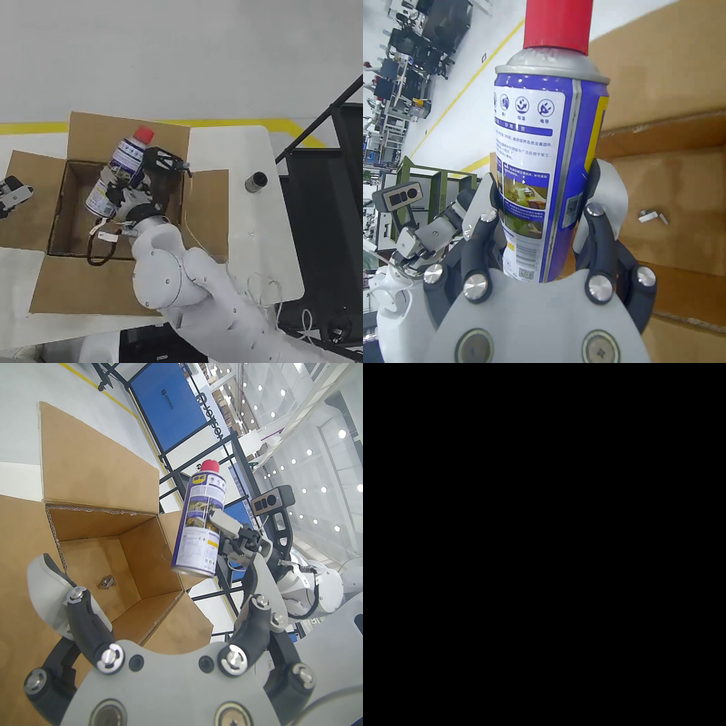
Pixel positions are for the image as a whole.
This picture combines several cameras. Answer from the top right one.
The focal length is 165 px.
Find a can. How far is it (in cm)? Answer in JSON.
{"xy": [543, 137], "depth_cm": 7.8}
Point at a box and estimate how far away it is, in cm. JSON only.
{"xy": [674, 68], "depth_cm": 16.3}
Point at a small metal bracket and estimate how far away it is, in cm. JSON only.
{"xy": [652, 216], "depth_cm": 30.4}
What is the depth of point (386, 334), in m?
0.252
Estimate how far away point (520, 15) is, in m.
2.010
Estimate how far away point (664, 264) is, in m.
0.296
